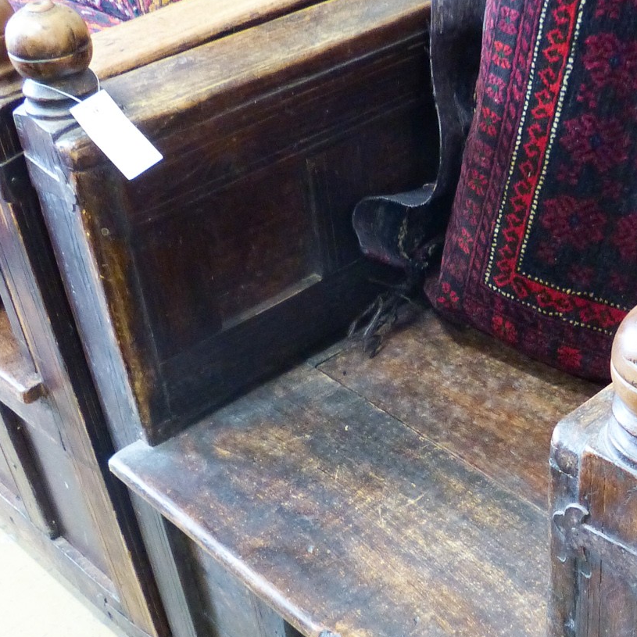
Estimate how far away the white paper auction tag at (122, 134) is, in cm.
93.3
